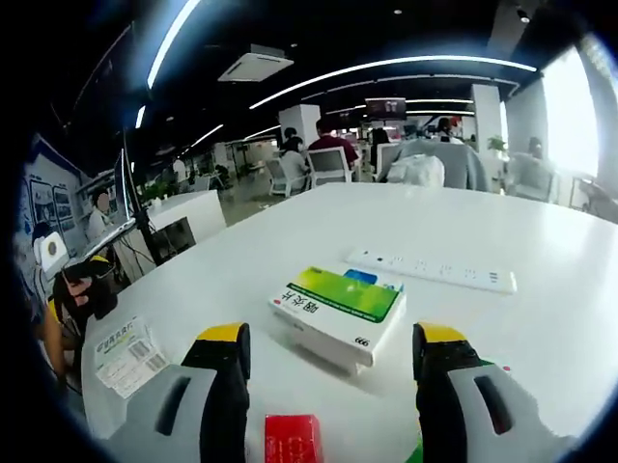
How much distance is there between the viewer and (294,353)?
19.9 centimetres

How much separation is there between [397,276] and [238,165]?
5583 mm

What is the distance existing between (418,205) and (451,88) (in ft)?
18.895

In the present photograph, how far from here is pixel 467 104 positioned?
12.103 ft

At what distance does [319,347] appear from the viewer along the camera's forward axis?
0.180 meters

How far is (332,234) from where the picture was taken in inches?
18.34

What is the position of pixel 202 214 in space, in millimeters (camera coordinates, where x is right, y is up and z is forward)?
(-1261, 198, 1736)

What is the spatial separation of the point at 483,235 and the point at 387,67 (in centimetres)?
465.9

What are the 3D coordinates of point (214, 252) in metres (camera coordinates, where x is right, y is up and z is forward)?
(-0.296, -0.046, 0.467)

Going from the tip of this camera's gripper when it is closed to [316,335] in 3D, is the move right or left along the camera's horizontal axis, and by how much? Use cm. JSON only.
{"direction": "left", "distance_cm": 2.3}

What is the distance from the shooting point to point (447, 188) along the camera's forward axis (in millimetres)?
714

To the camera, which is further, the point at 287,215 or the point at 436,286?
the point at 287,215

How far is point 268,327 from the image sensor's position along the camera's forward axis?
0.238 metres

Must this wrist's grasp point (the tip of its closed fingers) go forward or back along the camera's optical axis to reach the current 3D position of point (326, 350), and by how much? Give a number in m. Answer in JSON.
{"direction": "forward", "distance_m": 0.045}

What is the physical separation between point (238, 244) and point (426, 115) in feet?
18.884

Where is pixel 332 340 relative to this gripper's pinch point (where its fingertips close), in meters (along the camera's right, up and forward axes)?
(-0.009, -0.034, 0.028)

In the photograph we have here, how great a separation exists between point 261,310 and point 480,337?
0.292 meters

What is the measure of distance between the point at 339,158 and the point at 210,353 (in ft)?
7.411

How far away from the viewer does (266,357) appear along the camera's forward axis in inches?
7.67

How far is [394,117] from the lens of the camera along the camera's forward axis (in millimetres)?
2722

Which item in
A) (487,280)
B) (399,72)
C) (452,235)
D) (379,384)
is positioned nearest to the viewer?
(379,384)

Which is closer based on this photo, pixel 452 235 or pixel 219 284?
pixel 219 284

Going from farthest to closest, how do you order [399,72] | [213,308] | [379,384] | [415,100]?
[415,100], [399,72], [213,308], [379,384]

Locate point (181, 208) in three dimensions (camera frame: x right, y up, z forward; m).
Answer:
(-1.406, 0.244, 1.549)

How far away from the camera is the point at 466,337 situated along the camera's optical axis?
0.173 m

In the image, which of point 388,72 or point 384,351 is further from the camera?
point 388,72

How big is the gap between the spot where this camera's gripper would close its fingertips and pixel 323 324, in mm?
48
